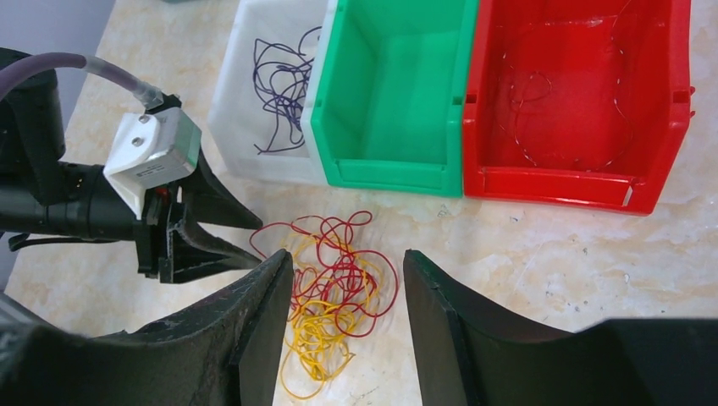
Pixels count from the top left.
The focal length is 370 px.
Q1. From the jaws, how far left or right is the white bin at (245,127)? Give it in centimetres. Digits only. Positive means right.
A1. -11.4

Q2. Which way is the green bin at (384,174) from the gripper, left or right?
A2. right

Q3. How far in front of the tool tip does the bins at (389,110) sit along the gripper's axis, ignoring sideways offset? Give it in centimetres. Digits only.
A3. 22.4

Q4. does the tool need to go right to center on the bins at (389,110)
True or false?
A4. true

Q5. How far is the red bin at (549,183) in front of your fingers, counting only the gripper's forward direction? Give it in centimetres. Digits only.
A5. 9.3

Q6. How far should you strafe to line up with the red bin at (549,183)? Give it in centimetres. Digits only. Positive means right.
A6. +13.6

